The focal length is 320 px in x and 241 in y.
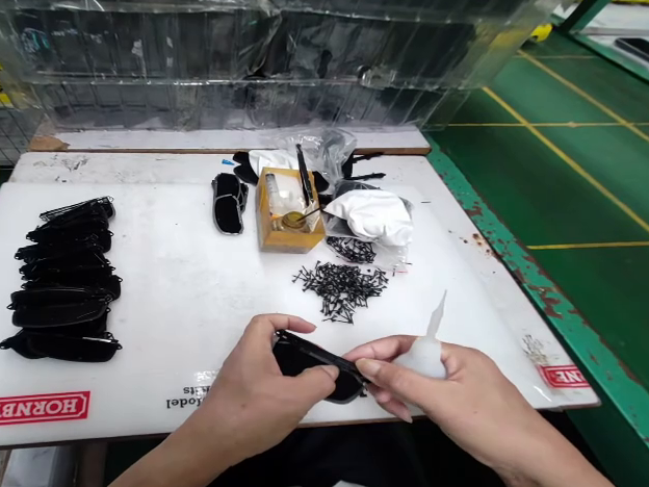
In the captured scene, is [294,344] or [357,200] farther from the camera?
[357,200]

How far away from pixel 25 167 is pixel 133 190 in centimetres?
15.8

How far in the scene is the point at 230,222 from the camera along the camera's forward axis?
0.38m

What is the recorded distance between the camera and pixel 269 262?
1.180ft

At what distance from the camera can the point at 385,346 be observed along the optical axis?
238mm

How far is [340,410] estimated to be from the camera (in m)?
0.27

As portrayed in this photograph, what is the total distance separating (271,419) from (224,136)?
50.7cm

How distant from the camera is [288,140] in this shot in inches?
19.30

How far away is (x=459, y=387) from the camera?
0.21m

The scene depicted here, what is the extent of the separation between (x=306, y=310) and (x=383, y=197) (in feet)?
0.62

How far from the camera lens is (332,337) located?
1.034 feet

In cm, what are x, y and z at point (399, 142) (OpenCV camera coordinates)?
(10.3, -20.2, 58.8)

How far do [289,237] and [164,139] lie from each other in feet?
1.03

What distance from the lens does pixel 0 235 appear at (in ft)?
0.89

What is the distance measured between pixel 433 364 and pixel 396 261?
0.20 m

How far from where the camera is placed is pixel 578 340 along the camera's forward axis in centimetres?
43.0

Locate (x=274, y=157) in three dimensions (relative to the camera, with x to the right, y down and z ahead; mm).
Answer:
(-70, -151, 455)

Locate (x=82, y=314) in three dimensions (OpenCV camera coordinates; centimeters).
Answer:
(-19.8, 7.7, 21.8)

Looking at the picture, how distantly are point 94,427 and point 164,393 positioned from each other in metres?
0.06
